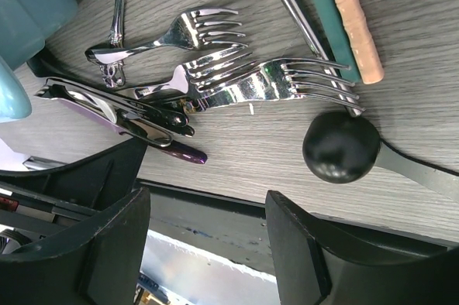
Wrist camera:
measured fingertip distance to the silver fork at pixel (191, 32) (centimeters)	9.0
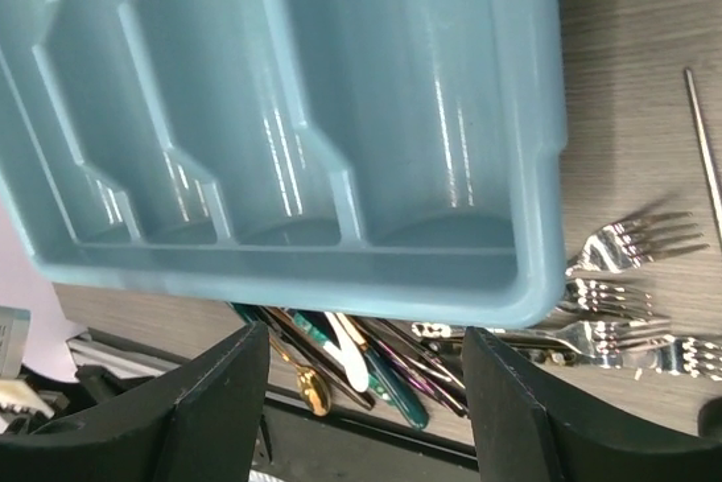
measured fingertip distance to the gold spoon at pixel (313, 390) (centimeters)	33.9
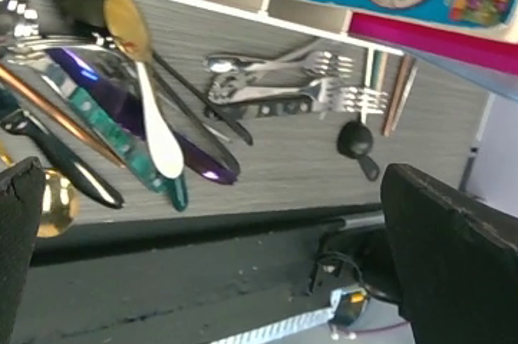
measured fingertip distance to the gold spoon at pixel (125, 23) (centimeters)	22.0
